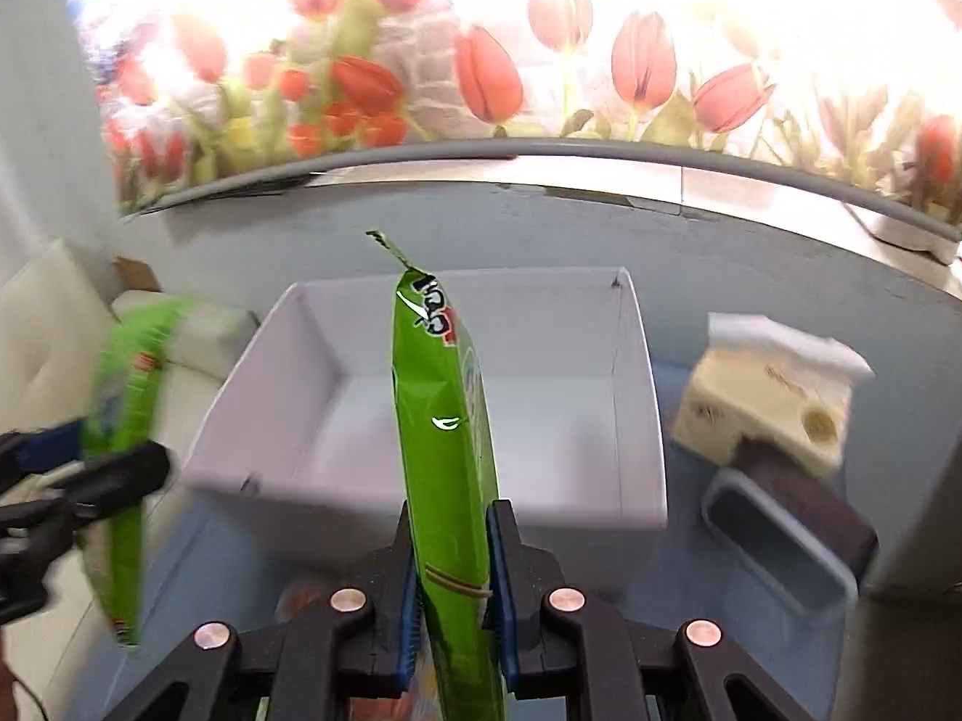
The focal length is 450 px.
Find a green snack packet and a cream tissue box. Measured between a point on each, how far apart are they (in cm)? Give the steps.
Green snack packet: pixel (446, 443), depth ≈ 8.3 cm
Cream tissue box: pixel (769, 381), depth ≈ 26.1 cm
Gap in the image plane ≈ 22.9 cm
Depth gap = 26.1 - 8.3 = 17.8 cm
Total distance = √(gap in the image plane² + depth gap²) = √(22.9² + 17.8²) = 29.0 cm
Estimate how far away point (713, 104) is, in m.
0.276
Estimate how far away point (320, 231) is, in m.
0.599
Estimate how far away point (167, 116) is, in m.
0.460
